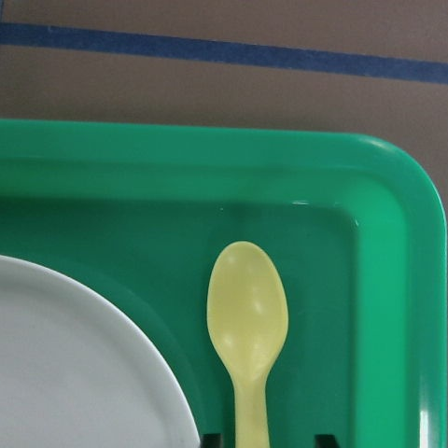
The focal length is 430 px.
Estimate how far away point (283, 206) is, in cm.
19.4
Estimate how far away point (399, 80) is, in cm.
20.4
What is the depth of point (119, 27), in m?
0.20
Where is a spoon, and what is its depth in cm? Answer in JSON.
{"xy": [247, 317], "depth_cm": 18.1}
